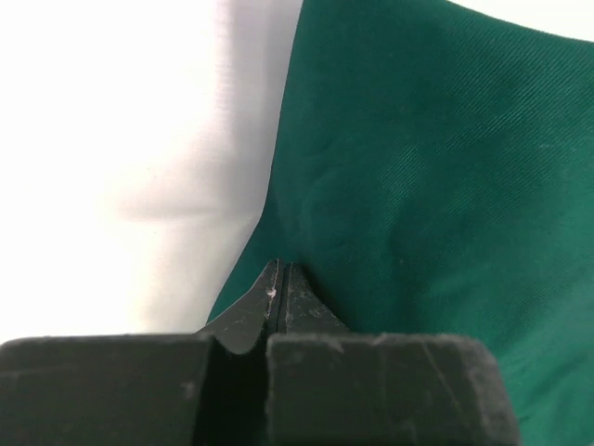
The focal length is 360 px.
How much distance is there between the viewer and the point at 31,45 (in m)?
0.116

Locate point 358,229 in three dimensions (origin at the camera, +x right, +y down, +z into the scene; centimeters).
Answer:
(1.8, 0.0, 11.1)

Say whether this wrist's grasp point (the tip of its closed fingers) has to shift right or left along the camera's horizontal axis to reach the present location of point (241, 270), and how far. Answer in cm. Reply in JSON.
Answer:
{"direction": "left", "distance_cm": 2.3}

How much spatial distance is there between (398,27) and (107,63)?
98 mm

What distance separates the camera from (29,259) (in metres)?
0.147

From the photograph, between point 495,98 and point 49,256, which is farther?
point 49,256

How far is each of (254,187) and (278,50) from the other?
0.059 metres

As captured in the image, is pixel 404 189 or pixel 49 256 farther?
pixel 49 256

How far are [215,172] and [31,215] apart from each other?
7.3 cm

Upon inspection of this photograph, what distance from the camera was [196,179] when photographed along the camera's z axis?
0.515 feet

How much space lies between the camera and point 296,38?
0.130 meters

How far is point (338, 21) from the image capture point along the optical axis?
4.49 inches

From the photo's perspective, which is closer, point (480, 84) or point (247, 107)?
point (480, 84)

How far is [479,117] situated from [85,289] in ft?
0.549

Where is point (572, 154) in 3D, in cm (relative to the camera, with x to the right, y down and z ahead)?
(5.9, -1.6, 7.8)

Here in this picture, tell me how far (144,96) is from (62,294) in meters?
0.095

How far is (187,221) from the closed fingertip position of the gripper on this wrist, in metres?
0.051

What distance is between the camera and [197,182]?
0.158m

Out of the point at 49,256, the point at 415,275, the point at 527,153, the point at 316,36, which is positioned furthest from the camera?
the point at 49,256

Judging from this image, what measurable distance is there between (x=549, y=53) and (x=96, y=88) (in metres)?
0.136

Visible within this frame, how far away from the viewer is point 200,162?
154 millimetres

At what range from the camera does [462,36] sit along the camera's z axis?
0.084 meters

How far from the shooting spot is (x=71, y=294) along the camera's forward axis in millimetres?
160

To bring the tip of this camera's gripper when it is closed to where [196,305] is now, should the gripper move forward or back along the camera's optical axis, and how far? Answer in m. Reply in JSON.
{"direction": "forward", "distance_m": 0.039}

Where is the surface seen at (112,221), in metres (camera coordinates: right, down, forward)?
(-0.079, -0.003, 0.152)

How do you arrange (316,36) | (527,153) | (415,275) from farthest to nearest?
(316,36) → (415,275) → (527,153)

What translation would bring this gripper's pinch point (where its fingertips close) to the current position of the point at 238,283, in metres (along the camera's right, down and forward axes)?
(-0.024, 0.012, 0.032)
